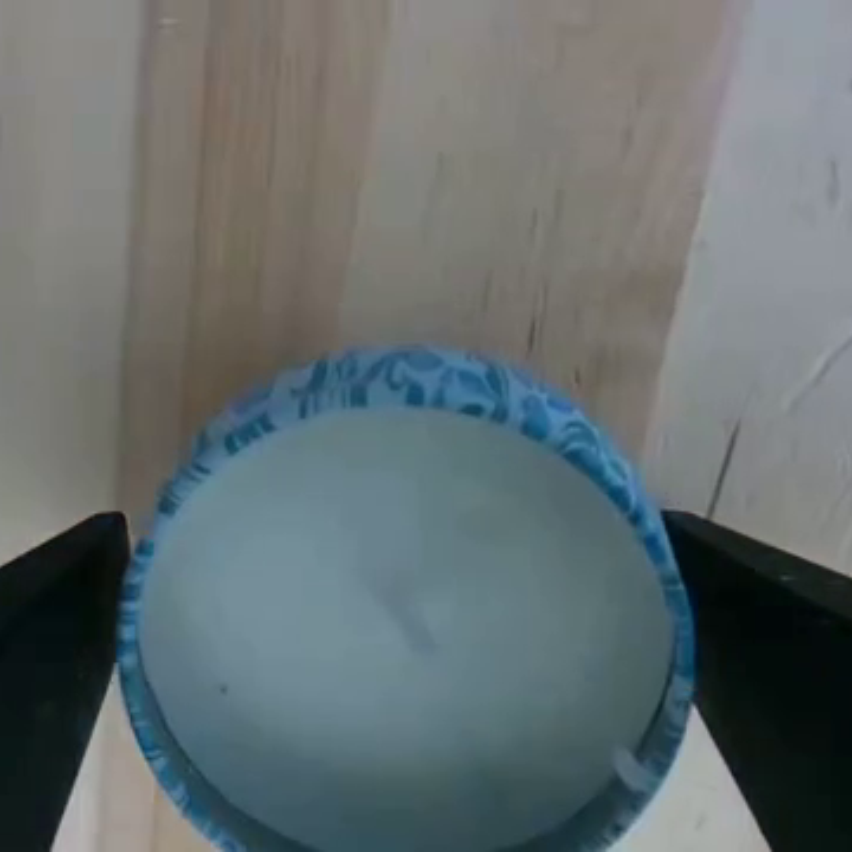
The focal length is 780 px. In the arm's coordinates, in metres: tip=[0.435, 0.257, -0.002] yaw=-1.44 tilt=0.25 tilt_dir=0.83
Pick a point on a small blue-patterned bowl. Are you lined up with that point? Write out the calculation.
Small blue-patterned bowl: pixel (398, 595)
Going straight down, the gripper lands at: (409, 553)
Gap right in the picture ≈ -0.001 m
Gap up in the picture ≈ 0.001 m
Picture right, in the arm's axes = (cos(yaw), sin(yaw)) = (cos(-1.44), sin(-1.44)) = (0.130, -0.991)
Picture up, in the arm's axes = (-sin(yaw), cos(yaw)) = (0.991, 0.130)
Move = gap right * picture right + gap up * picture up = -0.001 * (0.130, -0.991) + 0.001 * (0.991, 0.130) = (0.001, 0.001) m
Goal = tip + move = (0.435, 0.257) + (0.001, 0.001) = (0.436, 0.258) m
Length of the move = sqrt(0.001^2 + 0.001^2) = 0.001 m
Lined up (within 0.02 m)? 0.001 < 0.02, so yes
